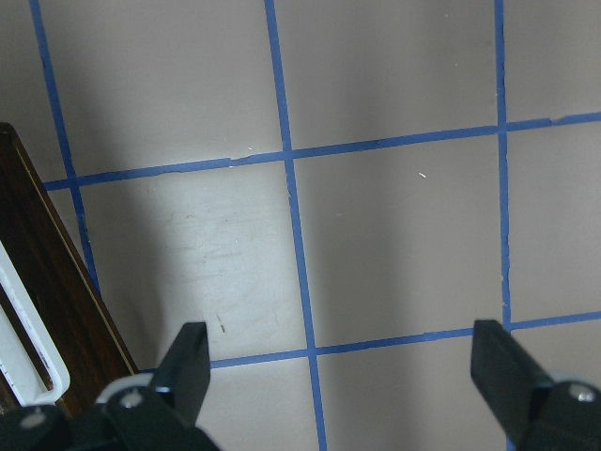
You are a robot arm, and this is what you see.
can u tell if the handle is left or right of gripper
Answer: left
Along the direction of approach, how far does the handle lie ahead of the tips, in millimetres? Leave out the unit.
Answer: 153
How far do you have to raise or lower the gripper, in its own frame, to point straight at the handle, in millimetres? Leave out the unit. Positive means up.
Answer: -117
